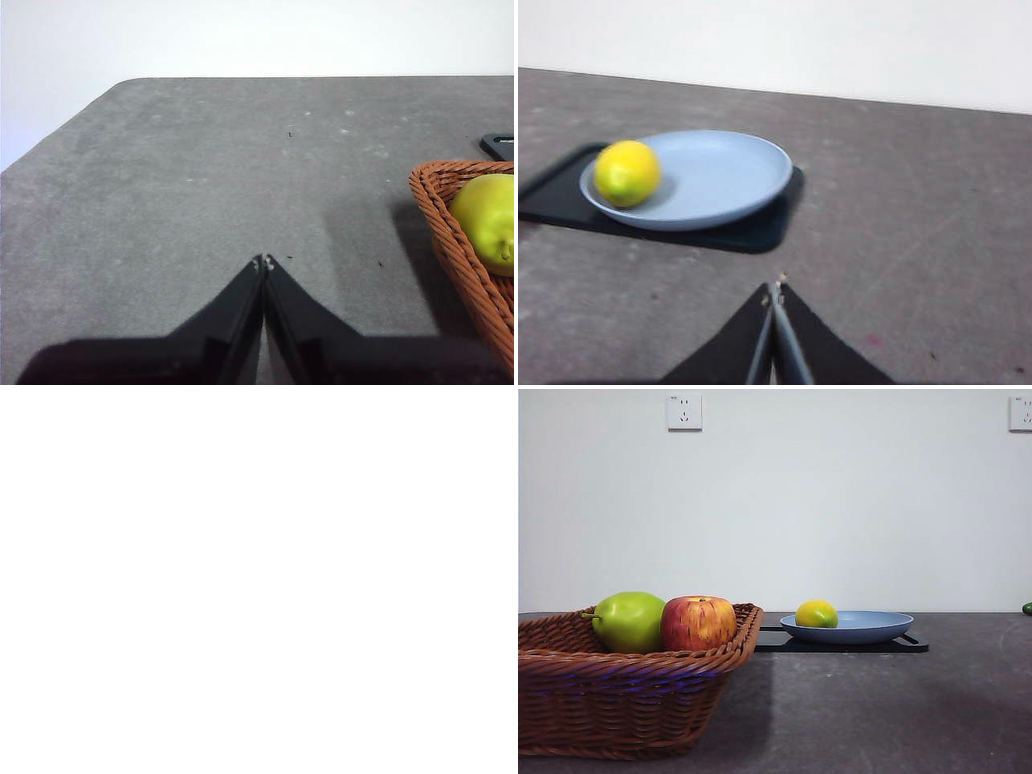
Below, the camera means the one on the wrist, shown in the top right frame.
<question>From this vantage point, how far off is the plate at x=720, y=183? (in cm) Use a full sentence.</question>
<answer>From the lens, the plate at x=720, y=183 is about 46.3 cm away.</answer>
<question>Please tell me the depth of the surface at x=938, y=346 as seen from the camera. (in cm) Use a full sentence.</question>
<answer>The surface at x=938, y=346 has a depth from the camera of 30.1 cm.</answer>
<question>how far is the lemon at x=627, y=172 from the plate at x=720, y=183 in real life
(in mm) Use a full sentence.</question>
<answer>The estimated distance from the lemon at x=627, y=172 to the plate at x=720, y=183 is 100 mm.</answer>
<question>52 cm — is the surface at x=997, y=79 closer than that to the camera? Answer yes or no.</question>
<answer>No.</answer>
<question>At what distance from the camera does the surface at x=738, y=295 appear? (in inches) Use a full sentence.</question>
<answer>From the viewpoint of this photo, the surface at x=738, y=295 is 13.3 in away.</answer>
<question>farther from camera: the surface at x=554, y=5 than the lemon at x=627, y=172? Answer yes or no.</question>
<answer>Yes.</answer>
